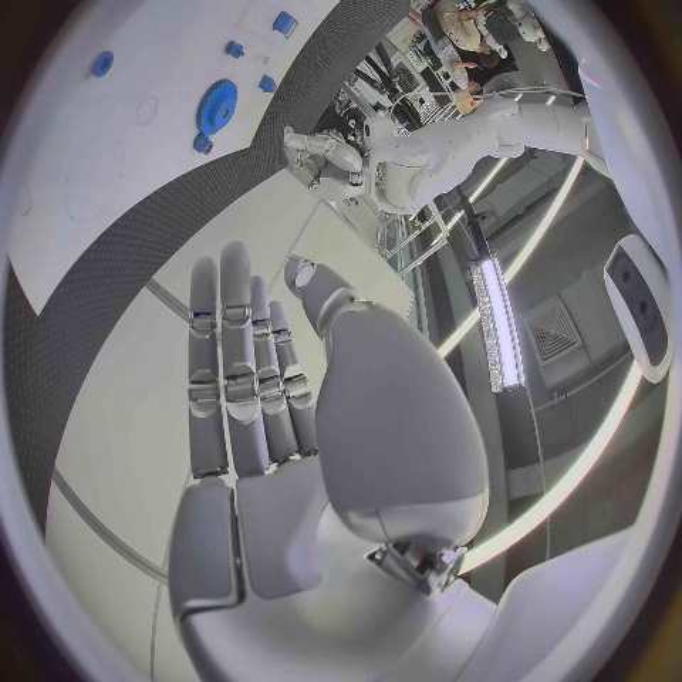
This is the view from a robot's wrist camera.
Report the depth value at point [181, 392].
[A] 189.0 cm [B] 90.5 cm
B
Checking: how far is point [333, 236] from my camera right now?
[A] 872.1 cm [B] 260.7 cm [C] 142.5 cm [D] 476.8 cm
C
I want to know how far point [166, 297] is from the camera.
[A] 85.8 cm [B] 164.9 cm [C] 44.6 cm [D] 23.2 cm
A
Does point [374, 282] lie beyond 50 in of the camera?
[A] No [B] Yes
B
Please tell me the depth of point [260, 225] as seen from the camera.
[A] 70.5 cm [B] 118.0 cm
B
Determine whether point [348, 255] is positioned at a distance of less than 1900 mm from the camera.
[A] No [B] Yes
B
